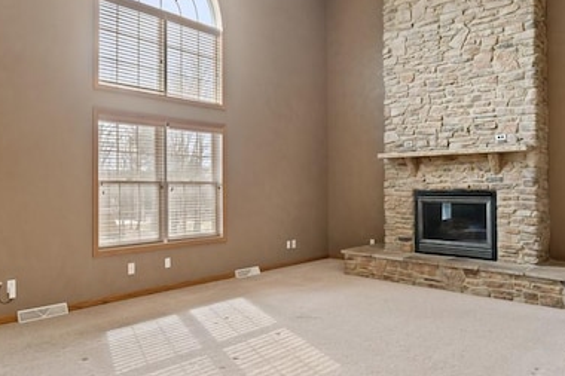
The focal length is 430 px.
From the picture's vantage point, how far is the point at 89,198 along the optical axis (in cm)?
420

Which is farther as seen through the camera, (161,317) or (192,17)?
(192,17)

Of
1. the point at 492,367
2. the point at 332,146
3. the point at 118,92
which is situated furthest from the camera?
the point at 332,146

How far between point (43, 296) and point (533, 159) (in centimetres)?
532

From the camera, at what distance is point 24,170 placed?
12.2 ft

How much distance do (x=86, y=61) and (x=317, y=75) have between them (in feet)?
13.0

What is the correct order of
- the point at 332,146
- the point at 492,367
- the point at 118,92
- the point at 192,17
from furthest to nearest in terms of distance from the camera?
the point at 332,146
the point at 192,17
the point at 118,92
the point at 492,367

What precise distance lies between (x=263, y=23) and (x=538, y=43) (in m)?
3.39

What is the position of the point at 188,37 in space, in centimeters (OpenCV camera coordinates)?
(-118, -184, 525)

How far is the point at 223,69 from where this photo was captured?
562cm

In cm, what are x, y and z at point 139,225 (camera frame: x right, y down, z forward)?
(-161, 42, 468)

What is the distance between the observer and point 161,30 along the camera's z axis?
194 inches

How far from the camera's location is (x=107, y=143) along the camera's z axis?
440 cm

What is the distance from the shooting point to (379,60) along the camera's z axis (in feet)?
22.5

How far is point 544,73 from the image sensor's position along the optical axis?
5.39 metres

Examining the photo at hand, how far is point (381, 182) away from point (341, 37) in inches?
97.4

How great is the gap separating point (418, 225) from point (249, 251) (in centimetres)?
228

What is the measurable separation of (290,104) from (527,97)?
119 inches

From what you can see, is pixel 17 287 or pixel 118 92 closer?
pixel 17 287

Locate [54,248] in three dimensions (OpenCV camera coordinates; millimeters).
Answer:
(-2176, 580, 3911)

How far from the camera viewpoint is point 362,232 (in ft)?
23.1

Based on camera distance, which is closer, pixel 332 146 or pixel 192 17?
pixel 192 17

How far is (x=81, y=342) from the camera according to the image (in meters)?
3.19
